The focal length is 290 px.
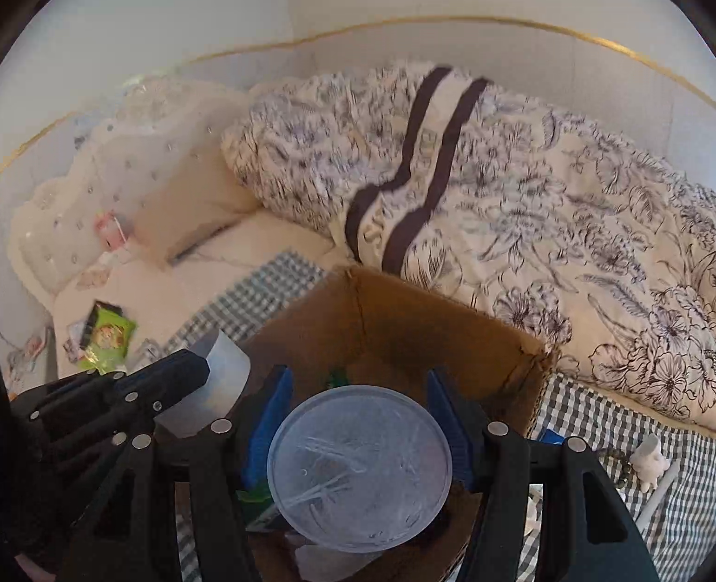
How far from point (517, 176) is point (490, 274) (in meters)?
0.27

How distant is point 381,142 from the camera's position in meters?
0.62

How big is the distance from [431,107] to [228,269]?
0.57 m

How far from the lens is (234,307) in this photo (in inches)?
18.49

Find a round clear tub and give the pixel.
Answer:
(360,468)

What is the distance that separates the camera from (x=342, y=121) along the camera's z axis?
25.46 inches

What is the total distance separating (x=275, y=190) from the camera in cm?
59.2

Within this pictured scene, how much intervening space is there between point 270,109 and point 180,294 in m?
0.53

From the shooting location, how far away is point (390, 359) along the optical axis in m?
0.36

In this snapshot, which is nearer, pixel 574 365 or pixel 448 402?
pixel 448 402

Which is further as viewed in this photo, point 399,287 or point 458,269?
point 458,269

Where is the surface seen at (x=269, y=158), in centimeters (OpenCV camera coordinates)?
(-21.0, -31.6, 60.7)

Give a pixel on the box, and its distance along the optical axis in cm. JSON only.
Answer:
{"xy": [407, 320], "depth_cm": 29.2}

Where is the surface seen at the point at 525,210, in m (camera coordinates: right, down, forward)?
(0.307, -0.149, 0.447)

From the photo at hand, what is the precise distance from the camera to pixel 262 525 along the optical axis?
0.633ft

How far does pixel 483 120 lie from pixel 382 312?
49.8 cm

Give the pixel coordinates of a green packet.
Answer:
(107, 336)

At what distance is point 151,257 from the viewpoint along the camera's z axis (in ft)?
2.18

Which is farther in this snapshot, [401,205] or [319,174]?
[319,174]

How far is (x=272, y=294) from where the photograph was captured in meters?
0.49
